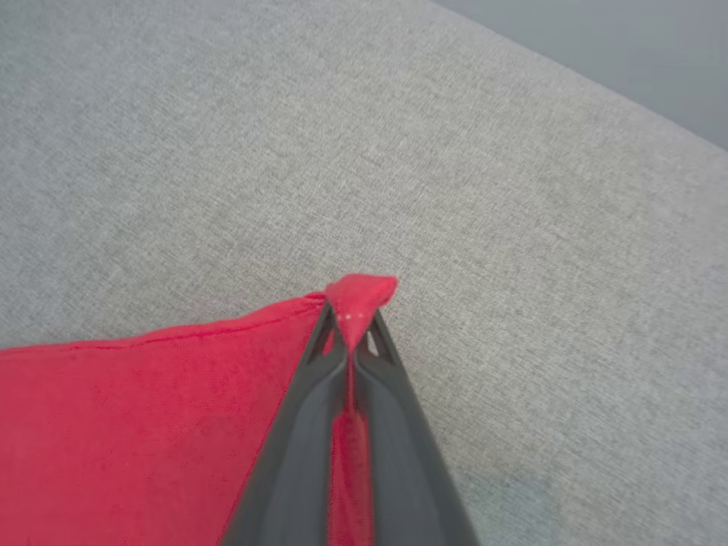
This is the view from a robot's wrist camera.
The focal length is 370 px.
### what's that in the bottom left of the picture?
a piece of red fabric

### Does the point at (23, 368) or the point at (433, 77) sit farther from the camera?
point at (433, 77)

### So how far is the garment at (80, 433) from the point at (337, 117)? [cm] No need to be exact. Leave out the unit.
18

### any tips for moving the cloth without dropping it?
keep a firm pinch on the bunched edge and lift it slowly so it doesn't slip out.

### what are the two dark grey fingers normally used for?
gripping and picking things up

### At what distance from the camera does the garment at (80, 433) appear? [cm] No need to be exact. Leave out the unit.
14

